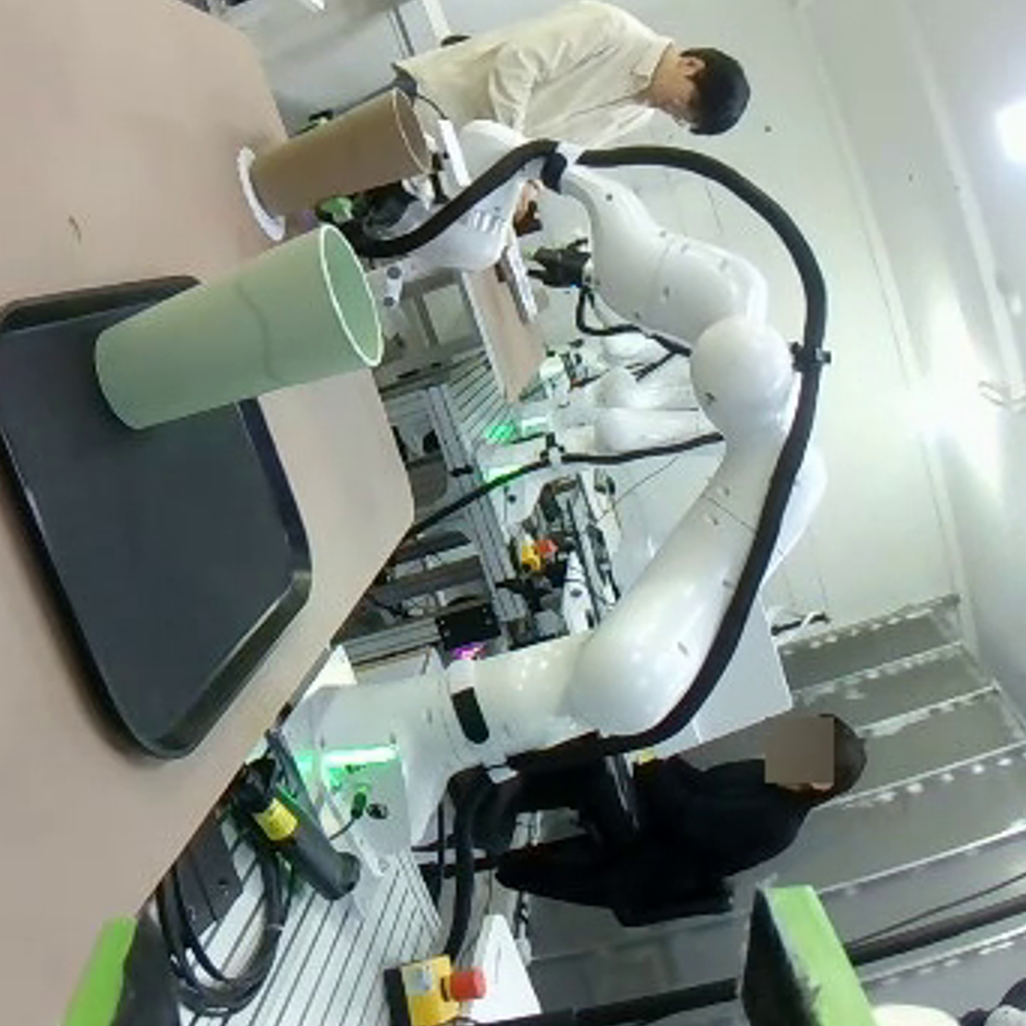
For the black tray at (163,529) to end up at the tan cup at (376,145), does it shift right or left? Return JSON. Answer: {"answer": "right"}
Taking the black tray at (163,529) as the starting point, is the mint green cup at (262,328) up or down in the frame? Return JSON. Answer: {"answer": "up"}
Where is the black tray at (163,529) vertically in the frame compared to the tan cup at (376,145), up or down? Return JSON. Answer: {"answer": "down"}
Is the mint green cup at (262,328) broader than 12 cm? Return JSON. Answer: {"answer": false}
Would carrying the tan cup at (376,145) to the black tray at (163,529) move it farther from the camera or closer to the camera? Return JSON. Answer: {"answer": "closer"}
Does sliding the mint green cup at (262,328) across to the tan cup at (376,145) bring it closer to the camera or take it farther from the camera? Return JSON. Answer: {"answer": "farther"}
